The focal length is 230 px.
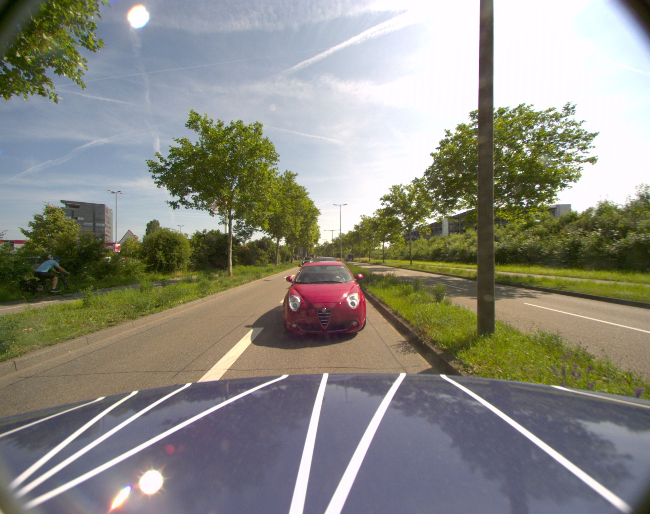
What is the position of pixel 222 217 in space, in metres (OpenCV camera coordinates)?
(-6.99, -2.81, 15.30)

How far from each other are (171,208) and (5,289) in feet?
24.1

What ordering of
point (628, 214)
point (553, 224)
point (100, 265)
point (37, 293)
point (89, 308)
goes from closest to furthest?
point (89, 308) → point (37, 293) → point (100, 265) → point (628, 214) → point (553, 224)

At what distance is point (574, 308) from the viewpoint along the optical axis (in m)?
7.45

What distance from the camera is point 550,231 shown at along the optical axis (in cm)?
2688

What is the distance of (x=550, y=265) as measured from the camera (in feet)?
73.8

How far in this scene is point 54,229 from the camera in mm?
17580

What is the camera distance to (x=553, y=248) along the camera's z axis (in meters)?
22.9

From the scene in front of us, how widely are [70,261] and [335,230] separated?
206 ft

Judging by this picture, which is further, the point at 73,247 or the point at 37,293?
the point at 73,247

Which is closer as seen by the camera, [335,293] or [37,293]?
[335,293]

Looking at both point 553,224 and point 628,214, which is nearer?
point 628,214

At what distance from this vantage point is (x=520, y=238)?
28329 mm

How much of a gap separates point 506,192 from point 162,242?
25.0 meters

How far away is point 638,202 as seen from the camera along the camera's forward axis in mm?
21466

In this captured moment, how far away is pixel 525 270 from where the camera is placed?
2048 cm

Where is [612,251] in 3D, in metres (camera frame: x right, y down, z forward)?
(22.03, -0.59, 17.56)

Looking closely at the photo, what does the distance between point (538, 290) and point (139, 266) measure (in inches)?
921

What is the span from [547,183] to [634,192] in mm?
20949

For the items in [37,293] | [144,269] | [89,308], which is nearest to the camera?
[89,308]

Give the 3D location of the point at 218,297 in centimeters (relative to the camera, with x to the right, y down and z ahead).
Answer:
(-451, 158, 952)

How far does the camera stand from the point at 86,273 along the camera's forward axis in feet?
42.8

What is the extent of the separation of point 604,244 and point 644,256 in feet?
8.22
